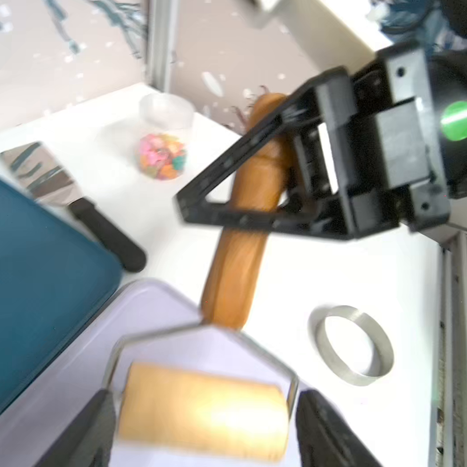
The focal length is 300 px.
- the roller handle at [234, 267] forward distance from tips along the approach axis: 6.7 centimeters
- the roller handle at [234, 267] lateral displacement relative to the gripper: Right by 1.5 centimeters
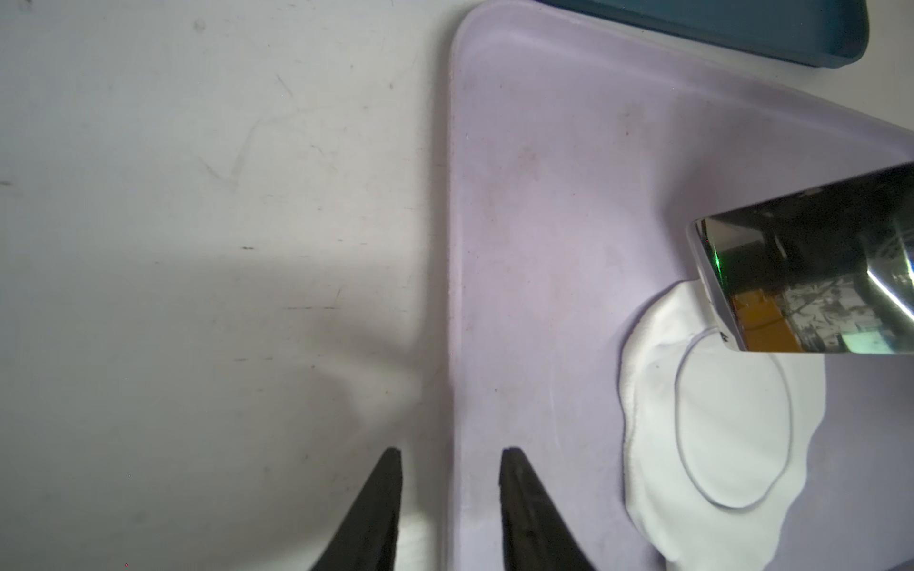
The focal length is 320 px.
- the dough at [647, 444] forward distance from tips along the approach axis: 3.2 centimeters
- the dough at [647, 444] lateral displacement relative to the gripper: Right by 8.5 centimeters
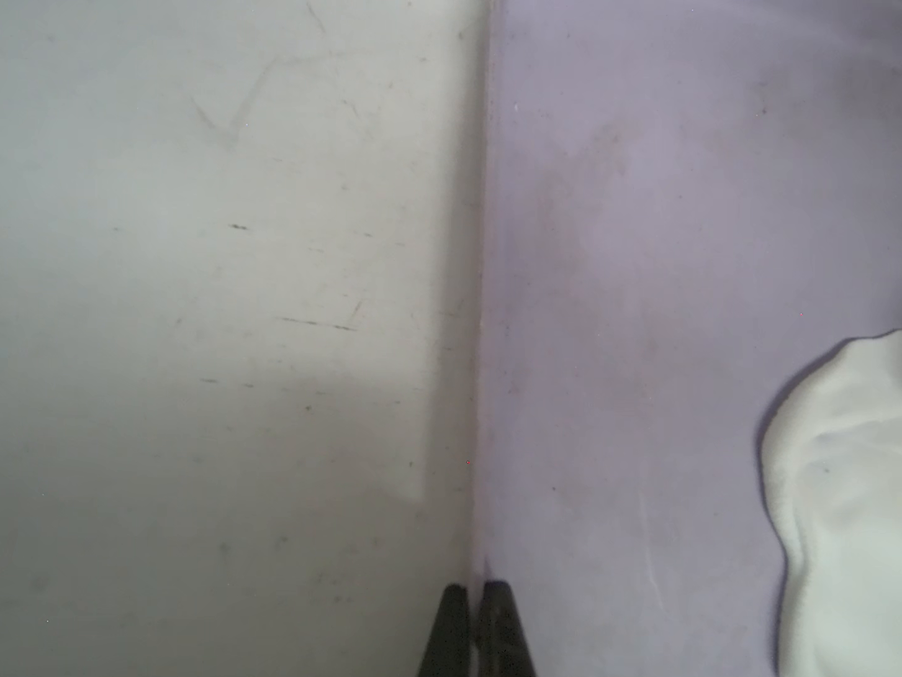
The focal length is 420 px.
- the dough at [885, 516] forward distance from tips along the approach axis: 2.4 centimeters
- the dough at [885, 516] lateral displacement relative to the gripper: Right by 11.7 centimeters
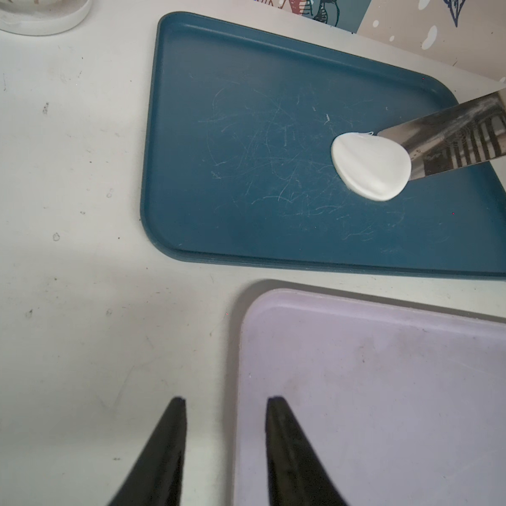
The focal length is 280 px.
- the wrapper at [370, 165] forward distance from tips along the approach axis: 21.3 centimeters
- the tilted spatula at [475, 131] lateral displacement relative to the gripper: Right by 22.6 centimeters
